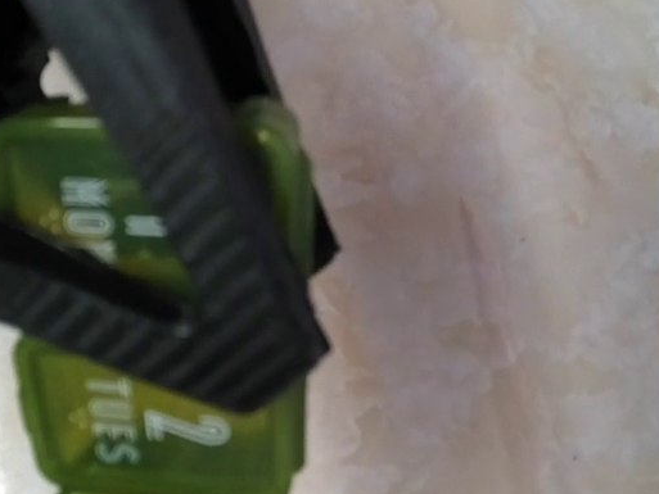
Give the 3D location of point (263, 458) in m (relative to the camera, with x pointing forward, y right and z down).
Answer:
(0.091, -0.009, 0.030)

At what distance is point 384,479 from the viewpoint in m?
0.23

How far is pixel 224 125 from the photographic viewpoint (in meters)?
0.07

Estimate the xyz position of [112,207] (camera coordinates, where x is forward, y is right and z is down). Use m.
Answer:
(0.079, -0.027, -0.005)

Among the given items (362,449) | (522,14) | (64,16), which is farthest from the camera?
(522,14)

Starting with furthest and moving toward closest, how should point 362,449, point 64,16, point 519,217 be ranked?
1. point 519,217
2. point 362,449
3. point 64,16

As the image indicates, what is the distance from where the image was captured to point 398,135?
26.9 centimetres

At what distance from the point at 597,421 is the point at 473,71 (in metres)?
0.16

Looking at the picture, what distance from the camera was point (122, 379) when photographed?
3.41 inches

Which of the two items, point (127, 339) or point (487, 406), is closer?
point (127, 339)

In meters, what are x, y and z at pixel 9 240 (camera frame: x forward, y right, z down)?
(0.074, -0.039, -0.001)

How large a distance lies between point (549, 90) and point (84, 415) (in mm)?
257

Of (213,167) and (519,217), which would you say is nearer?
(213,167)

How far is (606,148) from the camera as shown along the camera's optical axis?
282 millimetres

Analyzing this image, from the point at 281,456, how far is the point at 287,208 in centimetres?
3.7

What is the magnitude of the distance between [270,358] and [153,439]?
26mm

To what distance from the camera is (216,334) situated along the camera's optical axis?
7.6 cm

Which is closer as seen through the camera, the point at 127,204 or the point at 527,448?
the point at 127,204

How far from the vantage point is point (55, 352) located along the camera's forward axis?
0.282ft

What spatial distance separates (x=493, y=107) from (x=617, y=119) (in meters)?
0.06

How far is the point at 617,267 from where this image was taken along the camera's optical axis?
0.874 ft

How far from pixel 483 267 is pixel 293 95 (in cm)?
10.5

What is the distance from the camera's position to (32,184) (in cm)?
7.8
